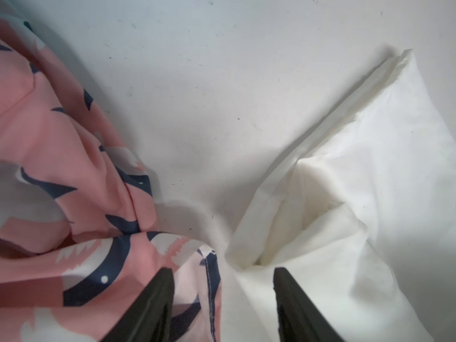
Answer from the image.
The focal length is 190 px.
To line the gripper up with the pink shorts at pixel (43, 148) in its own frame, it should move 10.3 cm to the left and 4.8 cm up.
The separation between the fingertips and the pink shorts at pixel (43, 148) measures 12.0 cm.
